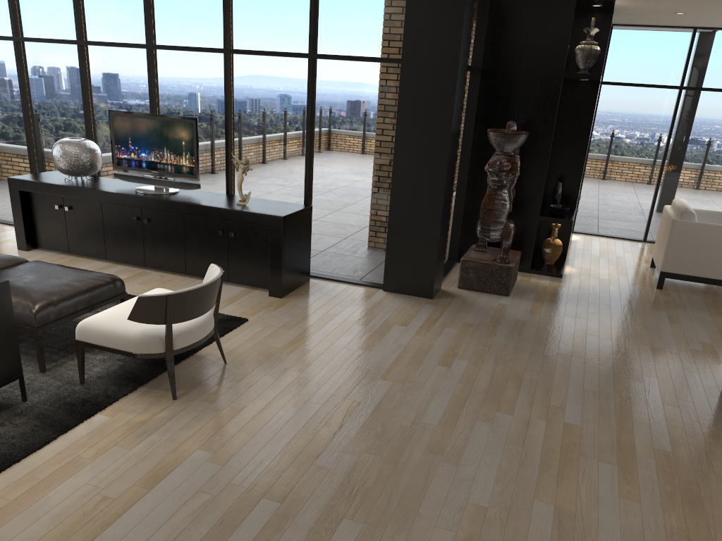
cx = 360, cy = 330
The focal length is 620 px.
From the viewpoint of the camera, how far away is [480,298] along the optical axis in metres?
5.94

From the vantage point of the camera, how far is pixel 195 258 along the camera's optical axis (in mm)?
5842

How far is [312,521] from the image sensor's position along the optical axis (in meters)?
2.80

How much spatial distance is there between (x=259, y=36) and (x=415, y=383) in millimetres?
3610

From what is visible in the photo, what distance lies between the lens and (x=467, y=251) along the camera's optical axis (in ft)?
23.0

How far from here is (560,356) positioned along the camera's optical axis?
4.75m

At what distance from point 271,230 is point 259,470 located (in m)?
2.74

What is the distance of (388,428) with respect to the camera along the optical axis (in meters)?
3.60

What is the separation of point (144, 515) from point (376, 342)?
2391 mm

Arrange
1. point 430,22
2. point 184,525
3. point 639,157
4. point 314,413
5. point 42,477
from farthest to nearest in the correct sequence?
1. point 639,157
2. point 430,22
3. point 314,413
4. point 42,477
5. point 184,525

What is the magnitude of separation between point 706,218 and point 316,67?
15.4ft

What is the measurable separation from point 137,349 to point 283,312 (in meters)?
1.77

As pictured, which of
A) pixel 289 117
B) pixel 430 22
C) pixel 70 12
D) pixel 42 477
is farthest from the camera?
pixel 70 12

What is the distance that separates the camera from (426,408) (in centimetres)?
385

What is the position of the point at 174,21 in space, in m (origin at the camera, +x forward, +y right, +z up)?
(5.88, -1.76, 2.92)

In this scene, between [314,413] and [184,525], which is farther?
[314,413]

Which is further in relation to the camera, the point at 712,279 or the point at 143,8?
the point at 712,279

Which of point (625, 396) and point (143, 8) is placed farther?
point (143, 8)

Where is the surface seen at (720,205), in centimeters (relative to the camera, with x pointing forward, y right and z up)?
(833, 482, 167)

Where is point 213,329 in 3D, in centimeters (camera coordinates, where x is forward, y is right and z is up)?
(408, -96, 1)

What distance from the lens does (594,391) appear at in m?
4.23

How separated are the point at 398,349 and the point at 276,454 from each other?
164 cm

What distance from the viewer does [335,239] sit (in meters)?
6.06
